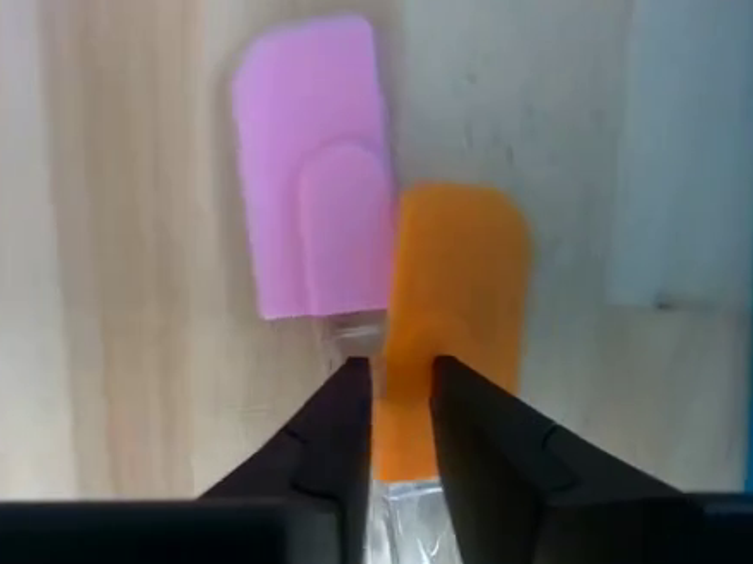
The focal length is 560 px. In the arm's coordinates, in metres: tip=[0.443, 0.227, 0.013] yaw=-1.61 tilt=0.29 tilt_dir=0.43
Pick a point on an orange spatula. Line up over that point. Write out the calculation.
Orange spatula: pixel (449, 312)
Where the gripper would land: (412, 386)
Offset right in the image ~ 0.006 m
Offset up in the image ~ 0.014 m
Image right, in the arm's axes = (cos(yaw), sin(yaw)) = (cos(-1.61), sin(-1.61)) = (-0.039, -0.999)
Image up, in the arm's axes = (-sin(yaw), cos(yaw)) = (0.999, -0.039)
Move = offset right * image right + offset up * image up = 0.006 * (-0.039, -0.999) + 0.014 * (0.999, -0.039) = (0.014, -0.007) m
Target = tip + move = (0.443, 0.227) + (0.014, -0.007) = (0.457, 0.220) m
Distance to move = sqrt(0.014**2 + (-0.007)**2) = 0.016 m
Lined up before moving (within 0.02 m)? 0.016 < 0.02, so yes
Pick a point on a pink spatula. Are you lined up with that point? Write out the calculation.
Pink spatula: pixel (312, 164)
Where the gripper would land: (412, 386)
Offset right in the image ~ -0.021 m
Offset up in the image ~ 0.043 m
Image right, in the arm's axes = (cos(yaw), sin(yaw)) = (cos(-1.61), sin(-1.61)) = (-0.039, -0.999)
Image up, in the arm's axes = (-sin(yaw), cos(yaw)) = (0.999, -0.039)
Move = offset right * image right + offset up * image up = -0.021 * (-0.039, -0.999) + 0.043 * (0.999, -0.039) = (0.044, 0.019) m
Target = tip + move = (0.443, 0.227) + (0.044, 0.019) = (0.487, 0.246) m
Distance to move = sqrt(0.044**2 + 0.019**2) = 0.048 m
Lined up (within 0.02 m)? 0.048 >= 0.02, so no
